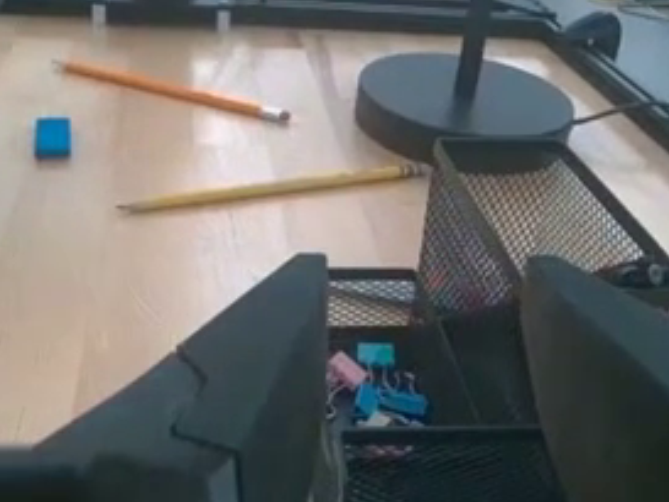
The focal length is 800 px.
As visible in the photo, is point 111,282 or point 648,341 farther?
point 111,282

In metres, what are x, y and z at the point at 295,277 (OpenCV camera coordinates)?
(-0.005, 0.003, 0.097)

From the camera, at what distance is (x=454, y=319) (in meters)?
0.321

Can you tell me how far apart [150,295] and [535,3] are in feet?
1.833

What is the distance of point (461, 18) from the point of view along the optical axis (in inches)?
28.72

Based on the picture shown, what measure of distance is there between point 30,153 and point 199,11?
26.8 centimetres

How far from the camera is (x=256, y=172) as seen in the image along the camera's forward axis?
0.479 metres

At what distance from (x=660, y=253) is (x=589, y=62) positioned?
0.471m

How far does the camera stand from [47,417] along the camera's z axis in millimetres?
302

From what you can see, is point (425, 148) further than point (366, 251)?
Yes

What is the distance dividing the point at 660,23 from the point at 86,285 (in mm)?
3805

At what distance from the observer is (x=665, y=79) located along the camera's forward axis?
2992mm

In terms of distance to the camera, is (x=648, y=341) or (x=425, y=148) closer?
(x=648, y=341)

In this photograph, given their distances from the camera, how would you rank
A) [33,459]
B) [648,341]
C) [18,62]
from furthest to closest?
[18,62] → [648,341] → [33,459]

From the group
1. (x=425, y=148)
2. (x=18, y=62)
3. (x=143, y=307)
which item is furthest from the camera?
(x=18, y=62)

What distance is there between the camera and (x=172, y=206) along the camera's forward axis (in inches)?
17.20

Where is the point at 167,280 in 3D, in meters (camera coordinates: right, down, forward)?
(-0.078, 0.013, 0.380)

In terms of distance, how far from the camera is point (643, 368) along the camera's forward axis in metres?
0.074

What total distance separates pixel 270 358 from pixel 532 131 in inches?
17.92

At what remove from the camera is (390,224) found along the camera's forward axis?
44.4cm

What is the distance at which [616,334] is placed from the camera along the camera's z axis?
81mm

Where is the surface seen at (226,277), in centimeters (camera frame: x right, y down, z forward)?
(-5.1, 1.2, 38.6)

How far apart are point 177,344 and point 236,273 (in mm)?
59
